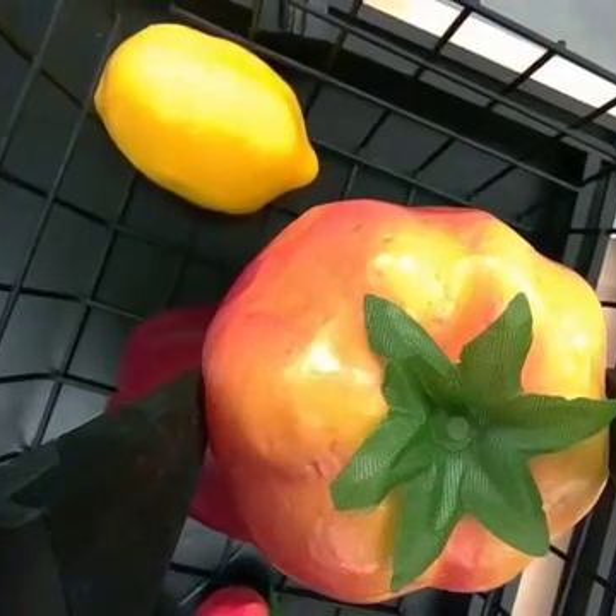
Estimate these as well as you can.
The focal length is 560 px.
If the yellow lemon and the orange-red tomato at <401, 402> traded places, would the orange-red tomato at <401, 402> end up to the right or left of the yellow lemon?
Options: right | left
left
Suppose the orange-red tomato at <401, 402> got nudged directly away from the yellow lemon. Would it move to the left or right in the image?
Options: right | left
right
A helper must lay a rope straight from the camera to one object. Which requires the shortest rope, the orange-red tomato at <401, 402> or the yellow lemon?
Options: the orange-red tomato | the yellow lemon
the orange-red tomato
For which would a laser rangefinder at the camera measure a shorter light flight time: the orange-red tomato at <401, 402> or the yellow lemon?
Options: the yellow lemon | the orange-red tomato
the orange-red tomato
